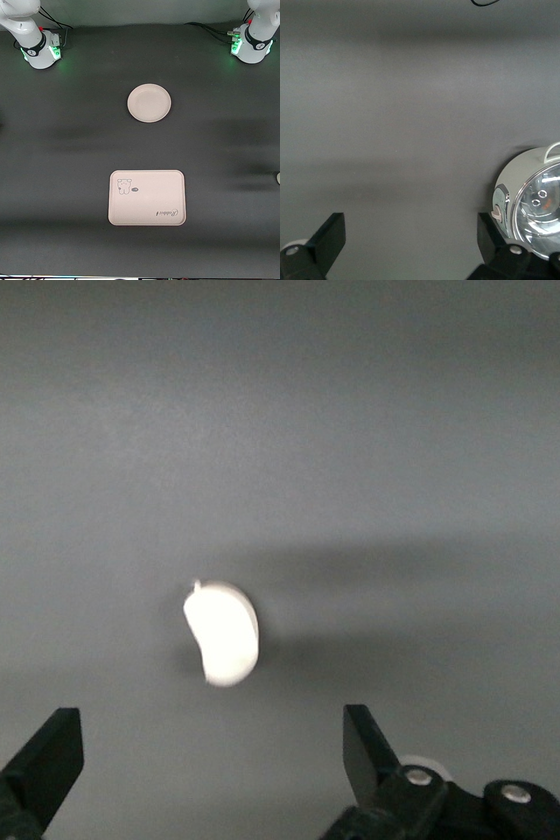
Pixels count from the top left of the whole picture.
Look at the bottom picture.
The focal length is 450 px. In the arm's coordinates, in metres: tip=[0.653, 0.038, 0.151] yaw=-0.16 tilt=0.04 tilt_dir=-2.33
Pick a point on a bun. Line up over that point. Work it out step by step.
Bun: pixel (224, 633)
Where the gripper would land: (232, 636)
Gap right in the image ~ -0.005 m
Gap up in the image ~ 0.001 m
Image right, in the arm's axes = (cos(yaw), sin(yaw)) = (cos(-0.16), sin(-0.16)) = (0.987, -0.159)
Image up, in the arm's axes = (-sin(yaw), cos(yaw)) = (0.159, 0.987)
Move = gap right * image right + gap up * image up = -0.005 * (0.987, -0.159) + 0.001 * (0.159, 0.987) = (-0.005, 0.002) m
Target = tip + move = (0.653, 0.038) + (-0.005, 0.002) = (0.648, 0.040) m
Length of the move = sqrt((-0.005)**2 + 0.002**2) = 0.005 m
Lined up already (within 0.02 m)? 0.005 < 0.02, so yes
